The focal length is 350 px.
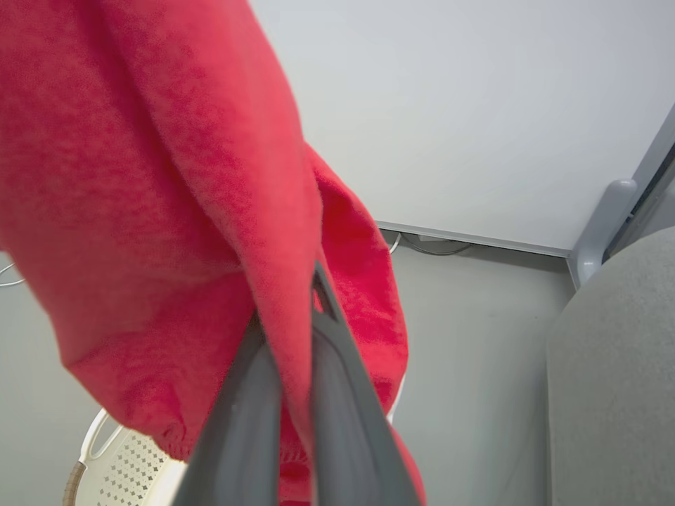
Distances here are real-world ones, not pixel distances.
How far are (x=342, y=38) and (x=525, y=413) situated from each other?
0.644 meters

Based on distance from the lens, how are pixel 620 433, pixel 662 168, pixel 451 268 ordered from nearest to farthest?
pixel 620 433 → pixel 662 168 → pixel 451 268

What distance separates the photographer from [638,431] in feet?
0.891

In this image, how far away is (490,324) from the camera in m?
0.663

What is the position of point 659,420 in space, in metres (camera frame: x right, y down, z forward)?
(0.233, 0.122, 0.260)

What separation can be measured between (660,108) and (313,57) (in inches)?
19.99

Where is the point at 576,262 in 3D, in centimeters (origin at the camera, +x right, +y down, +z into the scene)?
(44.2, 1.7, 67.3)

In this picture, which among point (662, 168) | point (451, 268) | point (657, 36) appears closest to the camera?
point (657, 36)

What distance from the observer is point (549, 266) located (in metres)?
0.764

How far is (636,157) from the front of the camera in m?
0.545

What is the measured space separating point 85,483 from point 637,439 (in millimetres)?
515

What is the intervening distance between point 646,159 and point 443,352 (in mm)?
430

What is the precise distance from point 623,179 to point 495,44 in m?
0.301

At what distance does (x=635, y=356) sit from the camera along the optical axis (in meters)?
0.306

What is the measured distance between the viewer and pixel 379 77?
1.834 feet

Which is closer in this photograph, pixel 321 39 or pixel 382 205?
pixel 321 39

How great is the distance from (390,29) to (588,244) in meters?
0.516

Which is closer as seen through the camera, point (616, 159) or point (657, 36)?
point (657, 36)

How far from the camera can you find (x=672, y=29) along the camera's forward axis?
432 mm

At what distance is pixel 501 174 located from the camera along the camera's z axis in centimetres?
61.9

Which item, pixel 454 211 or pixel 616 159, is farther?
pixel 454 211

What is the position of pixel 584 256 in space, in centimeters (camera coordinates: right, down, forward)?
(45.4, 0.6, 66.9)

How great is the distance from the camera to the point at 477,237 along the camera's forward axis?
0.721m
